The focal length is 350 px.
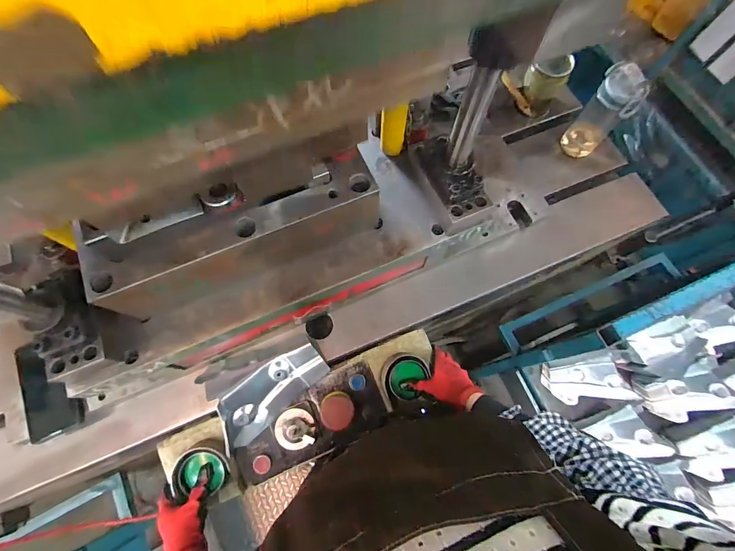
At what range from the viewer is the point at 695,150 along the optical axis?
1.435 meters

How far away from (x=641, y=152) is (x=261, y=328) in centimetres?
174.7

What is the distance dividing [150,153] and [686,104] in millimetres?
1950

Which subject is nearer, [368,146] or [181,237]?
[181,237]

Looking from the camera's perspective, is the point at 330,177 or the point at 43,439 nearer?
the point at 330,177

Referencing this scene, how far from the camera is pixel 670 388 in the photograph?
3.065 feet

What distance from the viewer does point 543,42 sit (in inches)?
9.99

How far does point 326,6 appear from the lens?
151 mm

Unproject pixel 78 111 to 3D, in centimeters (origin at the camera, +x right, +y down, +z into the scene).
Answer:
(-13.1, -7.4, 15.8)

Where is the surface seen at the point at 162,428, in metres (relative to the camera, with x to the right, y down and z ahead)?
(-0.350, 0.261, 0.596)

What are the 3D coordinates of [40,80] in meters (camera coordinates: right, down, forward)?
(-0.128, -0.076, 0.137)

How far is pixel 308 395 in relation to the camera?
612mm

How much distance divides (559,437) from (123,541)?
96.1 cm

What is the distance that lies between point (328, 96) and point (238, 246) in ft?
0.844

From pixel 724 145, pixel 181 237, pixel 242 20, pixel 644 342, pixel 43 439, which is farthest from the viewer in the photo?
pixel 724 145

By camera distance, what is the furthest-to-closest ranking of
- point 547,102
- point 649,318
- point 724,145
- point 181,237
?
point 724,145 → point 547,102 → point 649,318 → point 181,237

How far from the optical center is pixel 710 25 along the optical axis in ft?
3.799

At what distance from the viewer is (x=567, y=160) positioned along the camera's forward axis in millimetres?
752

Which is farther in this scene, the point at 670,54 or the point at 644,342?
the point at 670,54

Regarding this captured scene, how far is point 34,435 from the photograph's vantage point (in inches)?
21.40

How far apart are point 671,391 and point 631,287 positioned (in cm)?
99.6

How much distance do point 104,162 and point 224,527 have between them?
1.354 metres

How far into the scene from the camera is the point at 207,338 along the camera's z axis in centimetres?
50.4
